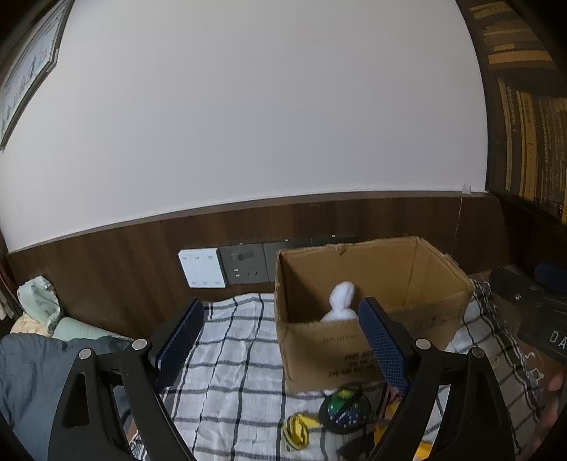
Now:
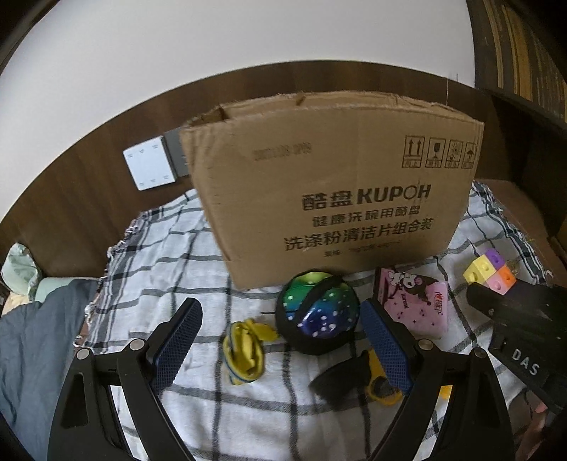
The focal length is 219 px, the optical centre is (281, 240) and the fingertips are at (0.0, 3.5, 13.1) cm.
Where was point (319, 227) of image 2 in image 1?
[352, 366]
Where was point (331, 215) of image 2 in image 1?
[360, 361]
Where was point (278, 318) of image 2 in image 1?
[321, 416]
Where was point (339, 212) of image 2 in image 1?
[365, 359]
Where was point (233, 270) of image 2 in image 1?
[292, 385]
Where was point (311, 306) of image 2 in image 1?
[344, 412]
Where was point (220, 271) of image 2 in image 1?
[275, 378]
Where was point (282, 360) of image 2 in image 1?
[320, 437]
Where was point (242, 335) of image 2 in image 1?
[295, 423]
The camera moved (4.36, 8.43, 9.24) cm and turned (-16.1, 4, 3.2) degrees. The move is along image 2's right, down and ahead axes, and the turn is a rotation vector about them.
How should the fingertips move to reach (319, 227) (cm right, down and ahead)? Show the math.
In image 1: (352, 366)
Lens distortion: too large to triangulate
Estimated depth ≈ 15.6 cm
Right of the camera = (x - centre x) × depth / focal length = (319 - 281) × 15.6 / 219 = 2.7 cm
Down from the camera = (y - centre y) × depth / focal length = (227 - 240) × 15.6 / 219 = -0.9 cm
Offset = (right, down, depth) - fingertips = (2.7, -0.9, 15.6) - (0.0, 3.5, 13.1) = (2.7, -4.4, 2.5) cm
Would the fingertips close on that exact spot? no
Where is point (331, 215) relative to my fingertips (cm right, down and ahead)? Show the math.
In image 1: (360, 361)
Lens distortion: too large to triangulate
Estimated depth ≈ 14.9 cm
Right of the camera = (x - centre x) × depth / focal length = (331 - 281) × 14.9 / 219 = 3.4 cm
Down from the camera = (y - centre y) × depth / focal length = (215 - 240) × 14.9 / 219 = -1.7 cm
Offset = (right, down, depth) - fingertips = (3.4, -1.7, 14.9) - (0.0, 3.5, 13.1) = (3.4, -5.2, 1.8) cm
Would the fingertips close on that exact spot? no
